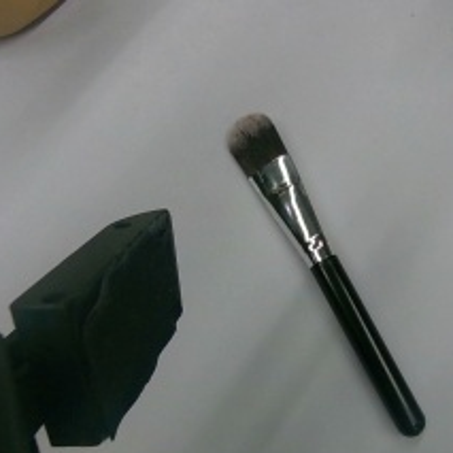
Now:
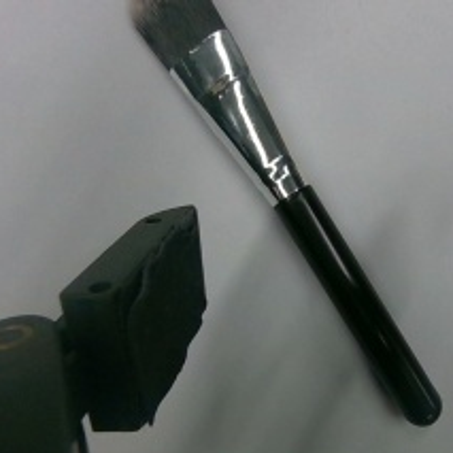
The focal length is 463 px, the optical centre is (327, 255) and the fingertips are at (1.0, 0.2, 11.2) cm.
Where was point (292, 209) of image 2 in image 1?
[322, 269]
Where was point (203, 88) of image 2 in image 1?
[269, 189]
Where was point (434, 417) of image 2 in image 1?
[420, 429]
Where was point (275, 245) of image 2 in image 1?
[308, 295]
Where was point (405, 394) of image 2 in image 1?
[397, 409]
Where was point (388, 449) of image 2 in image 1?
out of view
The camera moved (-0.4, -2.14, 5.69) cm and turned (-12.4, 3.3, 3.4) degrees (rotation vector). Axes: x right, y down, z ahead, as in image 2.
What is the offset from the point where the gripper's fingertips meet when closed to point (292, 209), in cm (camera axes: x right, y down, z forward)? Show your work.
Match in image 1: (322, 269)
Lens distortion: small
Without the rotation = (322, 269) rotated by (12.4, -3.3, -3.4) degrees = (293, 169)
Shift in y = 169 - 209 = -40 px
Pixels from centre = 169 - 255 = -86 px
Depth = (focal length * move down - pixels from centre * move ahead) / shift = (463 * (-2.14) - (-86) * 5.69) / (-40) = (-990.82 - (-489.34)) / (-40) = -501.48 / (-40) = 12.5 cm
Right of the camera = (x - centre x) * depth / focal length = (292 - 327) * 12.5 / 463 = -0.9 cm
Down from the camera = (y - centre y) * depth / focal length = (209 - 255) * 12.5 / 463 = -1.2 cm
From the fingertips = (right, down, depth) - fingertips = (-0.9, -1.2, 12.5) - (1.0, 0.2, 11.2) = (-1.9, -1.4, 1.3) cm
Is that point where the fingertips would close? no
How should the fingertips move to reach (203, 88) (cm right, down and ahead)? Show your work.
Match in image 1: (269, 189)
Lens distortion: small, but the shift is too small to rely on once the turn is undone
Depth by eye: about 12.5 cm
Right of the camera = (x - centre x) * depth / focal length = (203 - 327) * 12.5 / 463 = -3.3 cm
Down from the camera = (y - centre y) * depth / focal length = (88 - 255) * 12.5 / 463 = -4.5 cm
From the fingertips = (right, down, depth) - fingertips = (-3.3, -4.5, 12.5) - (1.0, 0.2, 11.2) = (-4.3, -4.7, 1.3) cm
Is that point where the fingertips would close? no
